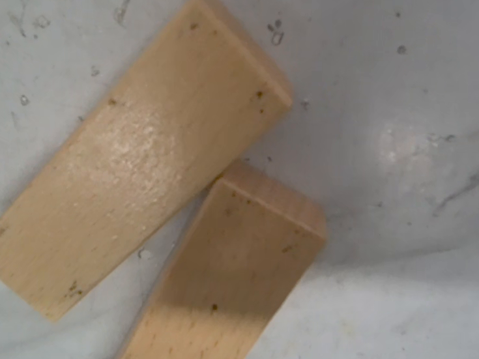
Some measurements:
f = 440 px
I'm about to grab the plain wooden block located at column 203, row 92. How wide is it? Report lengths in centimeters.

~2.8 cm

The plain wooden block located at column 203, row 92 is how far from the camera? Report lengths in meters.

~0.090 m

